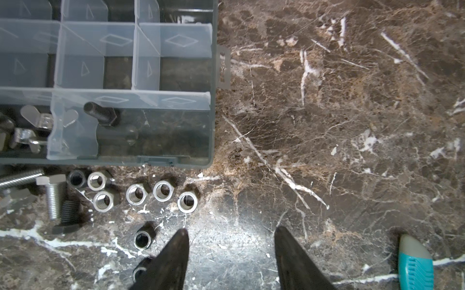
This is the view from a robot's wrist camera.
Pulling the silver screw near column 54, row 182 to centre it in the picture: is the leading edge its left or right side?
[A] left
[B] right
[B] right
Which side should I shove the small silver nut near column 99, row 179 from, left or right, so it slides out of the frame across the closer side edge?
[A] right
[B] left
[A] right
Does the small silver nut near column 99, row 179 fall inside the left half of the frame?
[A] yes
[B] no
[A] yes
